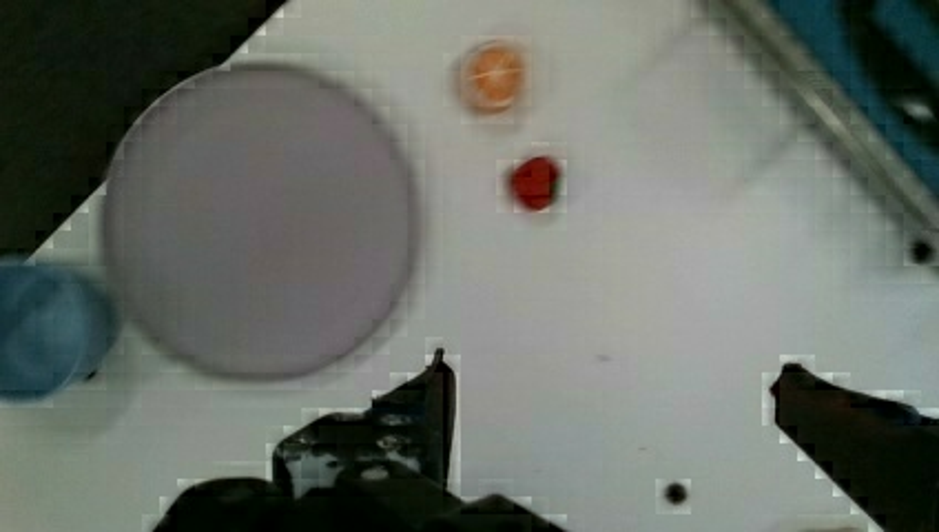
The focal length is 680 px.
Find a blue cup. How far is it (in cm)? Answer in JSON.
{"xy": [45, 329], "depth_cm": 52.1}
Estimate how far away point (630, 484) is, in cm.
54.9
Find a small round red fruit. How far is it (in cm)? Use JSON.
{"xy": [537, 185], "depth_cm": 54.3}
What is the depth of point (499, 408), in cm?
55.1
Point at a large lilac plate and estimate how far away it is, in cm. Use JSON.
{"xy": [262, 220], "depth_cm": 54.5}
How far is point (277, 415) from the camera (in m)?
0.556
